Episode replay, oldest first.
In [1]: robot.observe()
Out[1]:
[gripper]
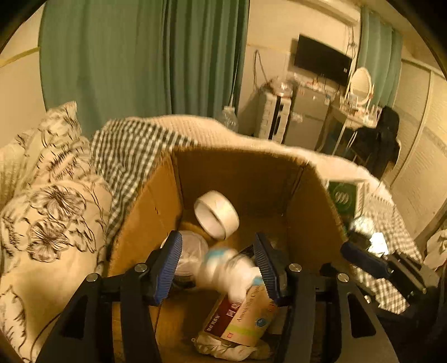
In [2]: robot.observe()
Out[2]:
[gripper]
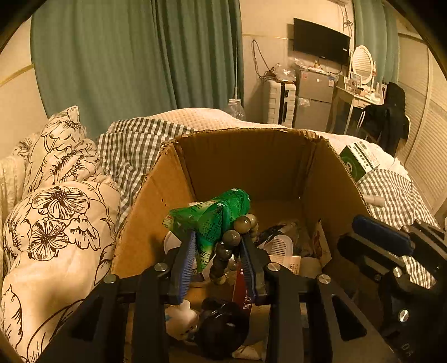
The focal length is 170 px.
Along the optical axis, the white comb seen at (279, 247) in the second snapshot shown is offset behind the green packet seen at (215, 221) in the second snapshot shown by 2.1 inches.
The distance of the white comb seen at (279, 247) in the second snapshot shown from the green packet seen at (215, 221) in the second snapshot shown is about 3.8 inches.
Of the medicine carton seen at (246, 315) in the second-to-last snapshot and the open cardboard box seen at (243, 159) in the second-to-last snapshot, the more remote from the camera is the open cardboard box.
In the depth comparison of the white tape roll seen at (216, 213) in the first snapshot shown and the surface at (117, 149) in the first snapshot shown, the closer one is the white tape roll seen at (216, 213) in the first snapshot shown.
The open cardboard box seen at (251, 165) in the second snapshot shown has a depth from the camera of 9.9 inches.
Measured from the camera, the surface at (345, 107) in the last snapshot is 52.7 inches away.
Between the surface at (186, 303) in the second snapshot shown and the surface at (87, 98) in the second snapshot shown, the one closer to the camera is the surface at (186, 303) in the second snapshot shown.
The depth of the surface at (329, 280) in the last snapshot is 2.4 inches.
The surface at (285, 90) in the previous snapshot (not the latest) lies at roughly 54.2 inches from the camera.
